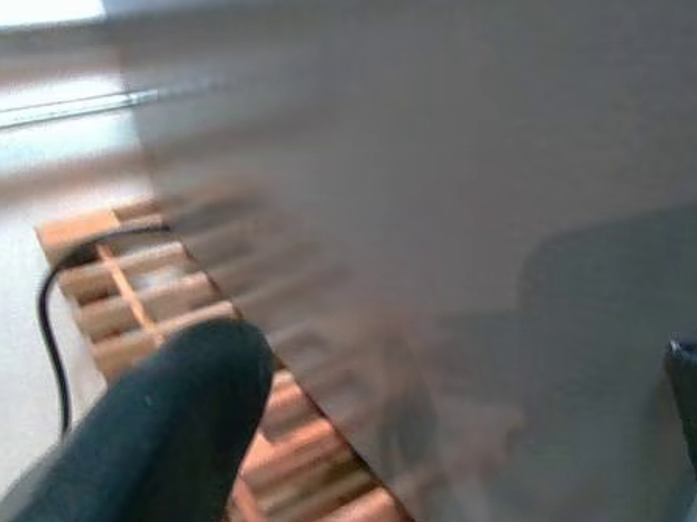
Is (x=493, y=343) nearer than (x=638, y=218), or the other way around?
(x=638, y=218)

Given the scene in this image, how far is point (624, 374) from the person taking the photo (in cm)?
10.7

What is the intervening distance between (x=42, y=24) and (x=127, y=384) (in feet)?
1.284

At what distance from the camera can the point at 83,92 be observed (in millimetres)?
422

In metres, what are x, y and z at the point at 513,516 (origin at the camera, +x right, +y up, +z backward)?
(0.045, -0.069, -0.163)

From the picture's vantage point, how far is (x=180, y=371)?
0.261 ft

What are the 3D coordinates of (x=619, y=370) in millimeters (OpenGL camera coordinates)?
(49, -20, -108)

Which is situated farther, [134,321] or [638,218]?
[134,321]

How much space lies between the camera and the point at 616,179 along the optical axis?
10.3 cm

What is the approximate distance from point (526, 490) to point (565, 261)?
0.071 m

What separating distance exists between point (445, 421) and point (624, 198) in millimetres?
97

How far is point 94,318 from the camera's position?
0.385m

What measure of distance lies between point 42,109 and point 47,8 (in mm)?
59

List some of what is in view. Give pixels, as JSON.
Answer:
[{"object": "black cable", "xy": [50, 331]}]

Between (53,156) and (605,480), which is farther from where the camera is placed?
(53,156)

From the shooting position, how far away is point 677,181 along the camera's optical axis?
0.308 ft

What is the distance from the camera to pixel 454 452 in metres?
0.180

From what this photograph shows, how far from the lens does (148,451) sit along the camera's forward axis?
66 millimetres
